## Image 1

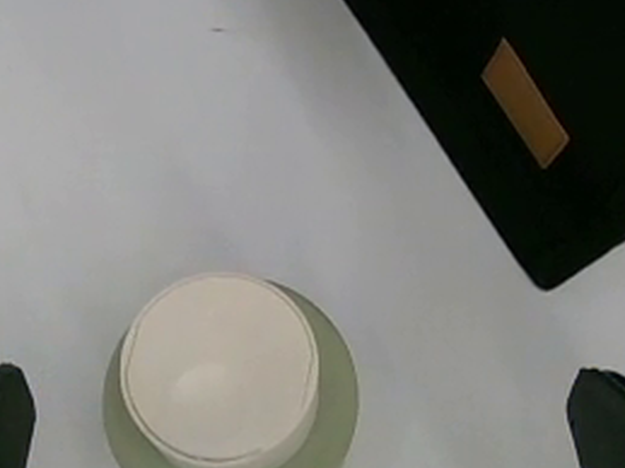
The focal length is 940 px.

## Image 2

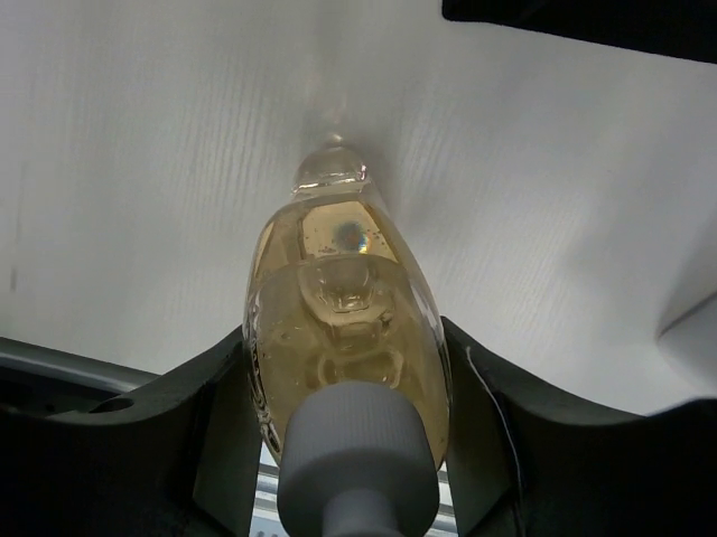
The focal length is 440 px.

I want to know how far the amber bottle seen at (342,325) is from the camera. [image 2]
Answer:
10.4 cm
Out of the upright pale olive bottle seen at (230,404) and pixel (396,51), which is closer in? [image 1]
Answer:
the upright pale olive bottle seen at (230,404)
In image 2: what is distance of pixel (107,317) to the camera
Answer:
26.8 cm
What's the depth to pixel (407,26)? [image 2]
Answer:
22.0 cm
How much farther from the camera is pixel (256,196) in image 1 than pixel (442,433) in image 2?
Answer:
29.5 cm
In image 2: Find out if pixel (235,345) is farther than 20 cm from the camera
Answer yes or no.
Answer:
no
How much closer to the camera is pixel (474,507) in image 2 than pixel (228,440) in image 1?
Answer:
12.1 cm
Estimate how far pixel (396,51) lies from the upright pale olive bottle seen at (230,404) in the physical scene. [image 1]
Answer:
24.6 cm
